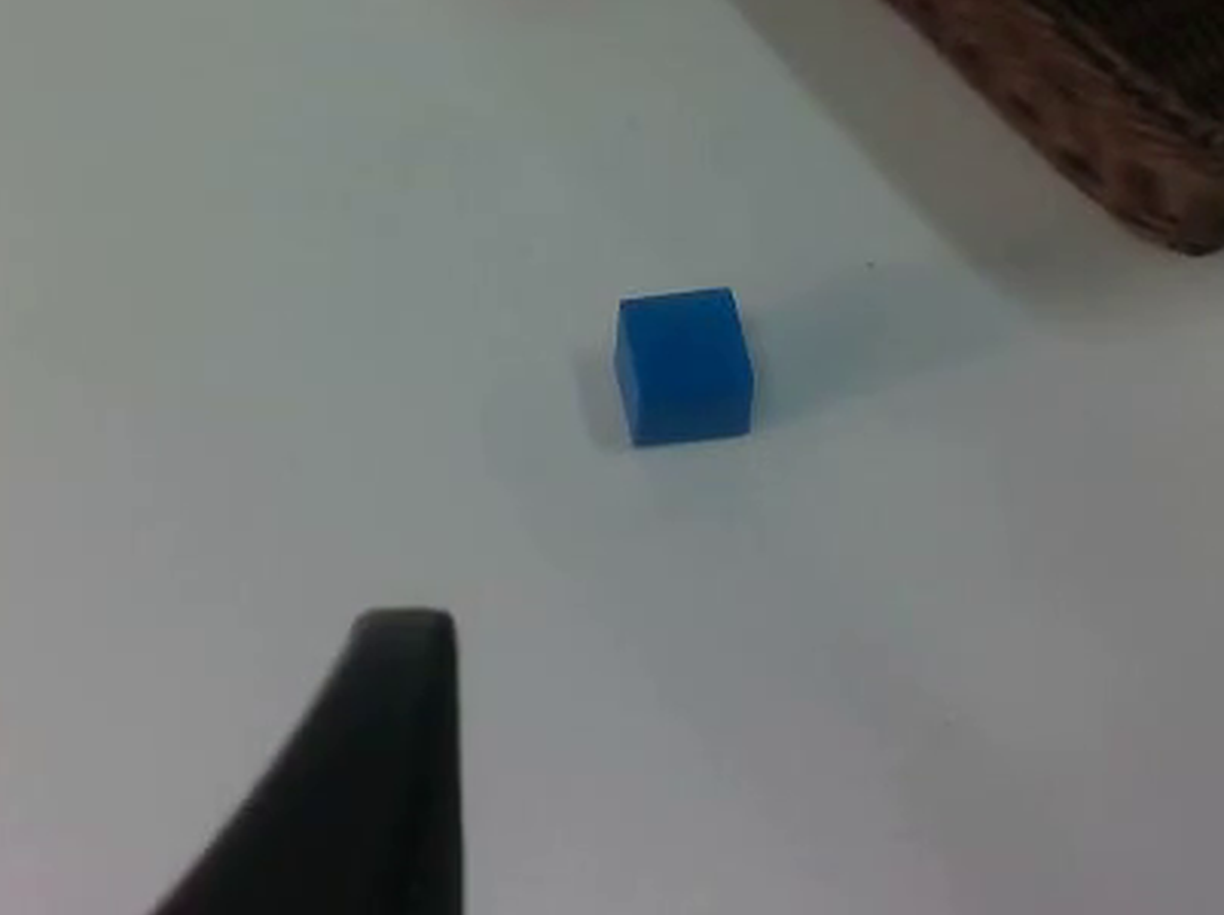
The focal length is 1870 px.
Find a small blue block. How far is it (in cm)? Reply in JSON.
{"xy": [685, 370], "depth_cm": 44.7}
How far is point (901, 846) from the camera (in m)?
0.401
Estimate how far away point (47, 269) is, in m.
0.505
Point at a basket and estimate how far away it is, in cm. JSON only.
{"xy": [1219, 19], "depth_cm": 54.3}
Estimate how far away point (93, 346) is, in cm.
48.8
